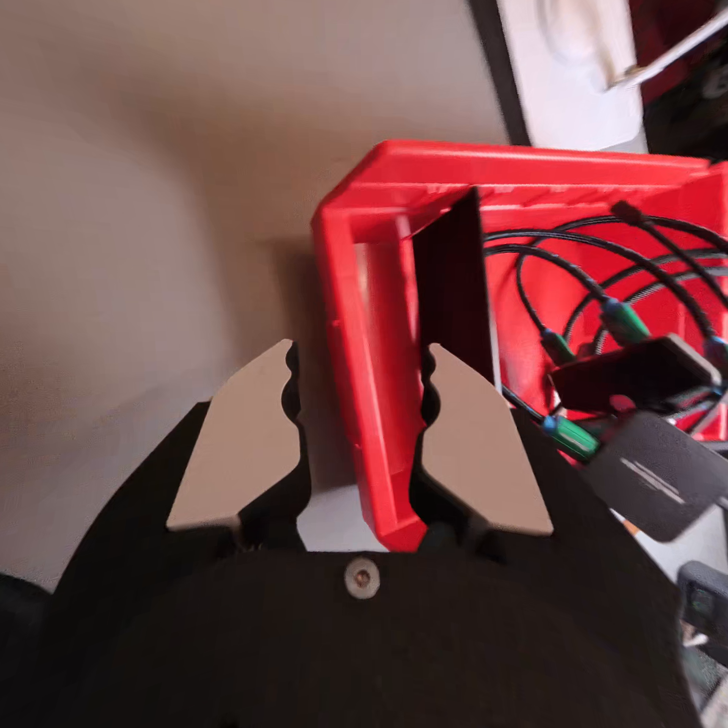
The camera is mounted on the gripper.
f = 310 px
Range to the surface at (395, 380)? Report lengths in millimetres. Roughly 246 millimeters from the viewpoint.
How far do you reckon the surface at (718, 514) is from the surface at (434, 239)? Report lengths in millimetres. roughly 621 millimeters
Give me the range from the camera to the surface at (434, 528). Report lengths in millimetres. I'd estimate 60 millimeters.
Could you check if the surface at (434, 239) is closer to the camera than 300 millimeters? Yes
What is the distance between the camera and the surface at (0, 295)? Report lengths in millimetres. Approximately 159 millimeters.
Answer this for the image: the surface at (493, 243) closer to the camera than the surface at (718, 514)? Yes
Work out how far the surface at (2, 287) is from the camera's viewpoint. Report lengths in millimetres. Around 159 millimeters.
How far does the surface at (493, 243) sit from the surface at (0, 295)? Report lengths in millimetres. I get 330 millimeters.
